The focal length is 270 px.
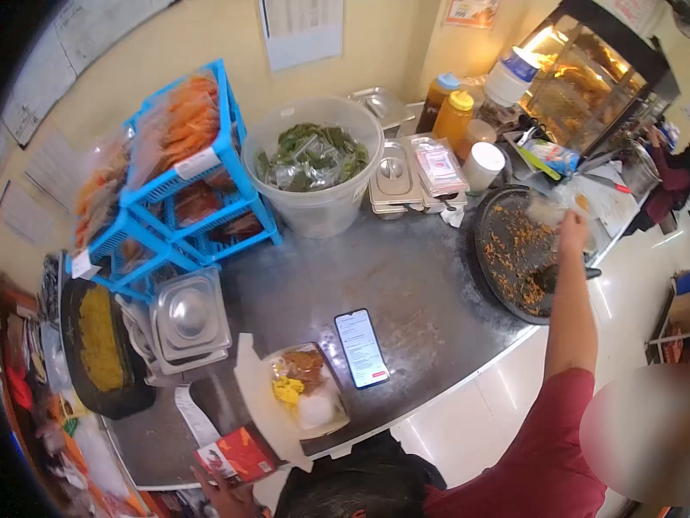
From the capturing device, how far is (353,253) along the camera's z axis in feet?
2.04

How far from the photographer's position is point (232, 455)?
15.91 inches

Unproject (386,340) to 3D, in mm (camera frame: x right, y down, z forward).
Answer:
(86, 176, 550)

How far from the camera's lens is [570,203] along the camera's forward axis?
611 mm

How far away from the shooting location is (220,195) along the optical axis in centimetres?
48.8

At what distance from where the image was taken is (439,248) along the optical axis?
62.1 cm

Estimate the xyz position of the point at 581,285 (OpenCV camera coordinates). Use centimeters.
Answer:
(39.0, 4.5, 31.1)

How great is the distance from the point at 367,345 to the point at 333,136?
453mm

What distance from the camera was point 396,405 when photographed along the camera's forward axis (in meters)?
0.50

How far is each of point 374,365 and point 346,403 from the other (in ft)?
0.33

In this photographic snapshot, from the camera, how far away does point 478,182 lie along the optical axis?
580mm

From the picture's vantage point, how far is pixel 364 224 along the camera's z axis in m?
0.65

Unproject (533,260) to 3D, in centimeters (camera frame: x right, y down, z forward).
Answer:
(47.8, 0.4, 55.7)

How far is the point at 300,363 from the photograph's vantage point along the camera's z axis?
513mm
